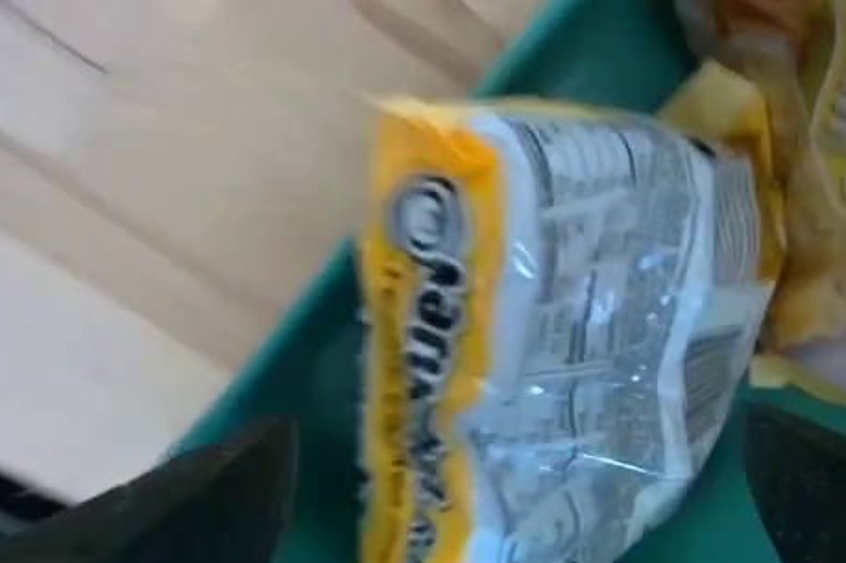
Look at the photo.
Q1. Figure out whether the teal tray at (337,349) lies left or right of the hand.
A1. I'm going with left.

Q2. Question for the scene: gripper goes 0.032 m ahead in its facing direction — is the teal tray at (337,349) still beyond it? Return a boolean.
A2. true

